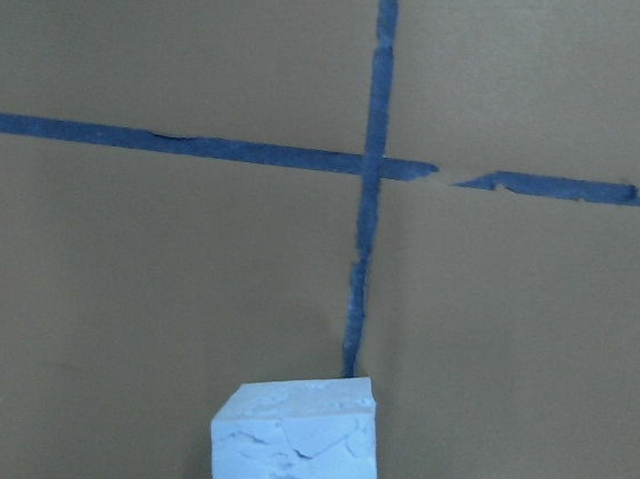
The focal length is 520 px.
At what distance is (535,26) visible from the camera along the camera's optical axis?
0.831 feet

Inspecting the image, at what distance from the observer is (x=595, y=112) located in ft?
0.825

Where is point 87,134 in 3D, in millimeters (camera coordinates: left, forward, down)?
(115, 257, -52)

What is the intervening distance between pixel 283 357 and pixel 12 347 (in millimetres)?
133

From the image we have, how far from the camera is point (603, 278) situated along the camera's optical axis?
0.249m

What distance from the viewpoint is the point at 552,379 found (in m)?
0.249

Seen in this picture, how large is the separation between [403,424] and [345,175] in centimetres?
12.3

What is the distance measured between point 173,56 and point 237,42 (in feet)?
0.107

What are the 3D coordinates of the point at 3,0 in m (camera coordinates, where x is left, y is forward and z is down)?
(0.159, 0.260, -0.120)

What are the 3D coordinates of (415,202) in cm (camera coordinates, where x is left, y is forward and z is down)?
(-4.6, 25.2, -1.8)

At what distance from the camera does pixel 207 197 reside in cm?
25.5

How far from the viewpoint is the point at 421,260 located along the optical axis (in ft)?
0.826

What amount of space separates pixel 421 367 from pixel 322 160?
0.111 m

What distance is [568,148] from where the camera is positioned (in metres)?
0.251

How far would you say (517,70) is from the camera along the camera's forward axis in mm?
253

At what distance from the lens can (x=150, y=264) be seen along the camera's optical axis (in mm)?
255

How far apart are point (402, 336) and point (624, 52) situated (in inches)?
6.90
